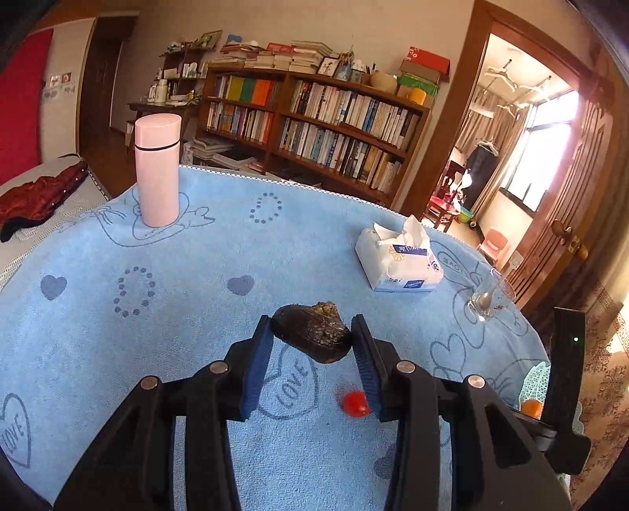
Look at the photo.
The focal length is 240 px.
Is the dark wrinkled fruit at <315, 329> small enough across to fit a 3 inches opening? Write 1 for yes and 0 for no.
1
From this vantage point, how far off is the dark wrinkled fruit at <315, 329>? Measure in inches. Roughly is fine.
4 inches.
